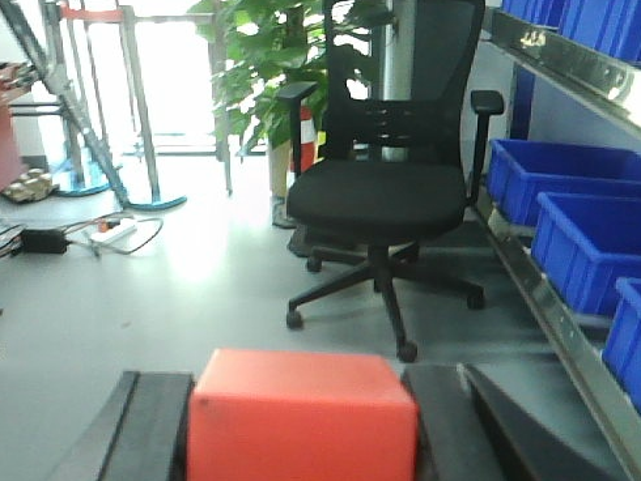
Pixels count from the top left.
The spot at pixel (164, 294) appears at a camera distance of 2.1 meters.
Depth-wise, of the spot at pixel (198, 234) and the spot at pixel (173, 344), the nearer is the spot at pixel (173, 344).
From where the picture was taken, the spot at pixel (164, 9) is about 3.0 meters away.
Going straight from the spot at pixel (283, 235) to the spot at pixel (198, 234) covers 0.3 meters.
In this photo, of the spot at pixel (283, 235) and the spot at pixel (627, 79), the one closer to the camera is the spot at pixel (627, 79).
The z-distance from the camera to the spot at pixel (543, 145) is 2.0 meters.
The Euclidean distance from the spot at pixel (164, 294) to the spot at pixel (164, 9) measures 1.5 meters.
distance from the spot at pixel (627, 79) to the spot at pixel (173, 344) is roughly 1.3 meters
